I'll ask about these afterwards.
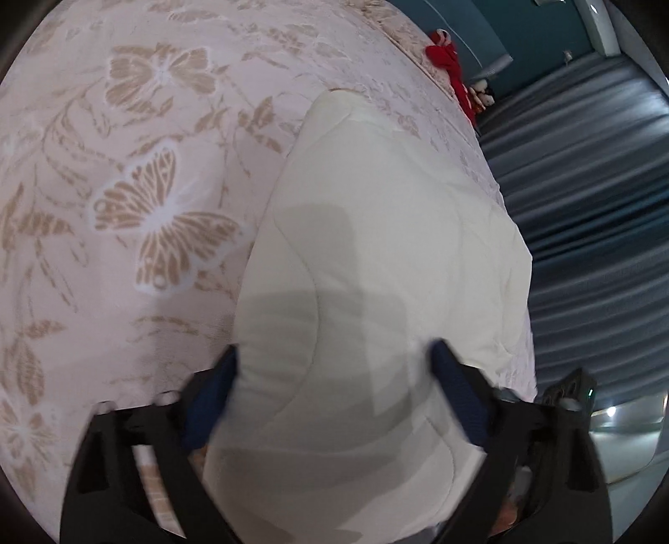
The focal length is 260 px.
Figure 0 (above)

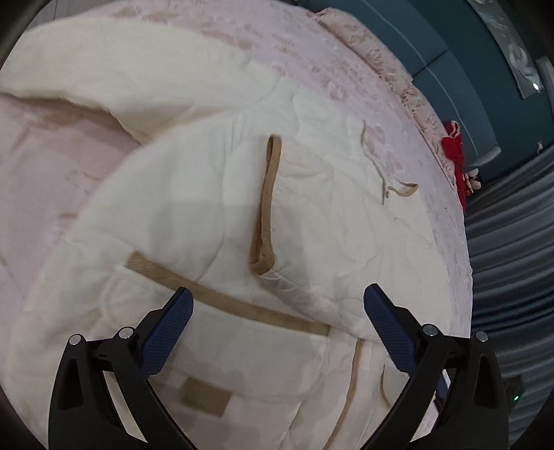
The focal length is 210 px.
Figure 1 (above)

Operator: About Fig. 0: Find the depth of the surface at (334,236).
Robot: 0.12 m
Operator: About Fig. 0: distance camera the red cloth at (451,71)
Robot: 1.01 m
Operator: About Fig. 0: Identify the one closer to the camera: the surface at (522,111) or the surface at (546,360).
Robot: the surface at (546,360)
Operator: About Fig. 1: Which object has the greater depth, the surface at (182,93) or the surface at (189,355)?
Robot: the surface at (182,93)
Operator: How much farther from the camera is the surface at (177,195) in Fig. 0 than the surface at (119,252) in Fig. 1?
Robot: 0.05 m
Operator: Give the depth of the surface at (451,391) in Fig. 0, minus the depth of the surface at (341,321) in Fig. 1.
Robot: -0.06 m
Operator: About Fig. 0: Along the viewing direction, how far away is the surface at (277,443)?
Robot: 0.10 m
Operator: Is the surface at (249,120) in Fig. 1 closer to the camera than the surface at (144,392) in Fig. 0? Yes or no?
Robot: no
